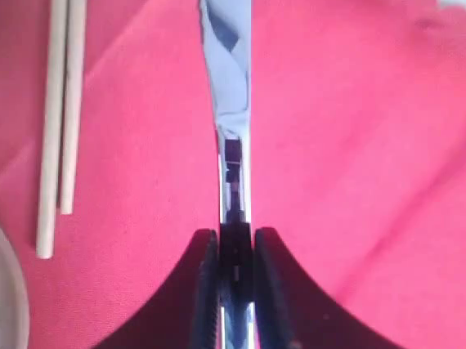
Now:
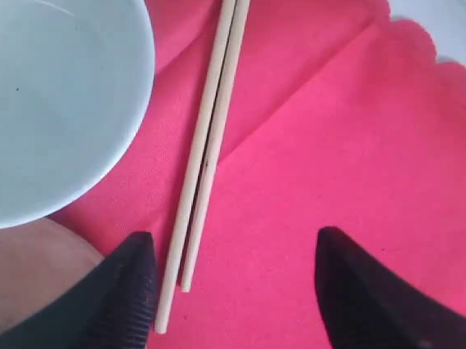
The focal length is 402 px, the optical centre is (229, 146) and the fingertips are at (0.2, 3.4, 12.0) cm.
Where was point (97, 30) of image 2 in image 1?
out of view
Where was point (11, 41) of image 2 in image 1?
out of view
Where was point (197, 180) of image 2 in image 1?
[62, 93]
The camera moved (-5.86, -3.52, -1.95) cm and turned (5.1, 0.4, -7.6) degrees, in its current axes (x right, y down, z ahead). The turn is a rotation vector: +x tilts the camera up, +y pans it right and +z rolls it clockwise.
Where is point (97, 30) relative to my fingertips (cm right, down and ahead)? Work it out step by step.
Same point in image 1: out of view, so can't triangulate
Depth ≈ 19.7 cm
Right of the camera = (x − centre x) × depth / focal length = (97 − 229) × 19.7 / 402 = -6.5 cm
Down from the camera = (y − centre y) × depth / focal length = (30 − 146) × 19.7 / 402 = -5.7 cm
From the fingertips = (right, down, depth) − fingertips = (-6.5, -5.7, 19.7) − (0.2, 3.4, 12.0) = (-6.7, -9.1, 7.7) cm
Is that point where the fingertips would close? no
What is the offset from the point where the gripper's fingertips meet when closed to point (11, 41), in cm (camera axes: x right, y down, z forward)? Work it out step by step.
Same point in image 1: out of view, so can't triangulate
Depth ≈ 20.2 cm
Right of the camera ≈ -10.8 cm
Down from the camera ≈ -5.2 cm
From the fingertips = (right, down, depth) − fingertips = (-10.8, -5.2, 20.2) − (0.2, 3.4, 12.0) = (-11.0, -8.6, 8.2) cm
Is that point where the fingertips would close? no
